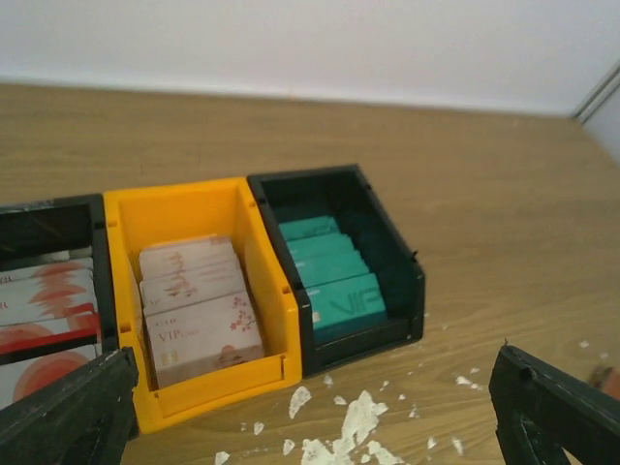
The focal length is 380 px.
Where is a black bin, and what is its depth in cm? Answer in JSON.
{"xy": [339, 193], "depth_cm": 41.1}
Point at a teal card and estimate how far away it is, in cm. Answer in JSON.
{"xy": [322, 225], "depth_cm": 42.6}
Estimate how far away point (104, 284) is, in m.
0.26
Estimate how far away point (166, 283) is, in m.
0.34
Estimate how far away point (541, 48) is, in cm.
64.6
